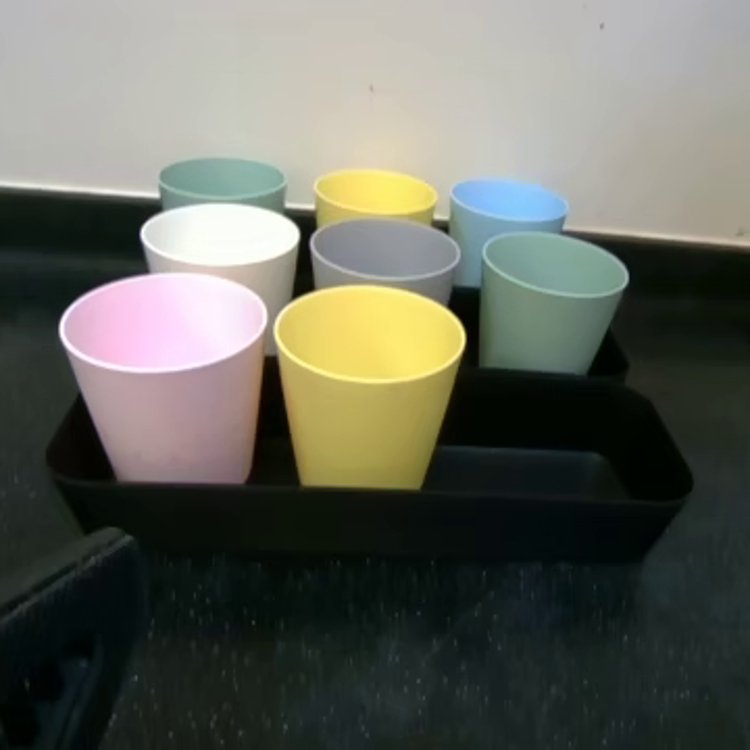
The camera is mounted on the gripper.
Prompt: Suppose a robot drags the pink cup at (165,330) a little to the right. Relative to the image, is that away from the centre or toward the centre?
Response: toward the centre

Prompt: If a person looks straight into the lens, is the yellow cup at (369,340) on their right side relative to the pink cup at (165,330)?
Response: no

